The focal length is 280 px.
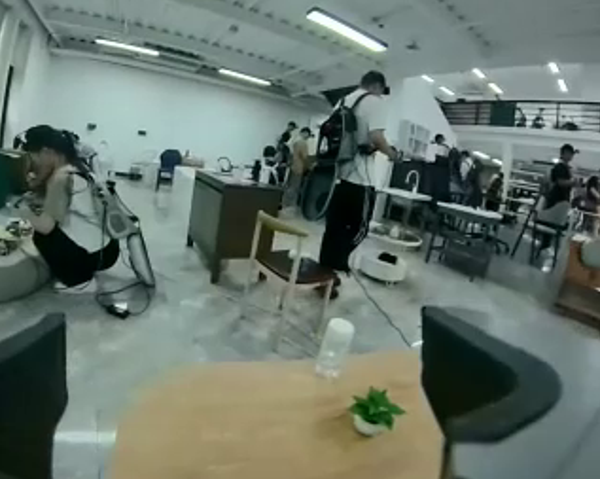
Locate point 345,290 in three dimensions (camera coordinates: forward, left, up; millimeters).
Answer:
(2470, -384, -434)

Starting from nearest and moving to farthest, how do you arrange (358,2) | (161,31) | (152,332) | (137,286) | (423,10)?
1. (152,332)
2. (137,286)
3. (423,10)
4. (358,2)
5. (161,31)

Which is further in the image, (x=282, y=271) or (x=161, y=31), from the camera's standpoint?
(x=161, y=31)

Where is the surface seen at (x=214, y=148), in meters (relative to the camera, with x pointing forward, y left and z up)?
(4.648, 1.482, 1.577)

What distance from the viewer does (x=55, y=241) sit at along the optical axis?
1204 millimetres

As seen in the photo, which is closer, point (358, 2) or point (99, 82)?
point (358, 2)

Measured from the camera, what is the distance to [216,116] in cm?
452.3

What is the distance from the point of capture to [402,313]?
7.358 feet

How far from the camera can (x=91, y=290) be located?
1.488 m

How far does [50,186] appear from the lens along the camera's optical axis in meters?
1.129

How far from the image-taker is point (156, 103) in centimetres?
402.8

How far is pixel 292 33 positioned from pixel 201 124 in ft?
7.220

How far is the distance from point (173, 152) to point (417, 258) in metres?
4.172

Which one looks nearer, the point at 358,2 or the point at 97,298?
the point at 97,298

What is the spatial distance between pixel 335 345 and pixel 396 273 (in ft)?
7.028

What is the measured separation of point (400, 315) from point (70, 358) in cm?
210.3

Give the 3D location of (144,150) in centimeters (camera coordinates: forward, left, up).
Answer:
(421.9, 264.1, 146.0)

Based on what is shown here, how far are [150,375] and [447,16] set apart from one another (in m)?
3.829

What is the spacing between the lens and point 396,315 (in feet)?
7.167

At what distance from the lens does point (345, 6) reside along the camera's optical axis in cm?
260.5

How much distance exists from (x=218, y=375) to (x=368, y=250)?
7.778 ft

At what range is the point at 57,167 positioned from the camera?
116.8cm

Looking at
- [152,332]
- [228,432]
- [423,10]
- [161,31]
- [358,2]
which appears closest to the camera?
[228,432]
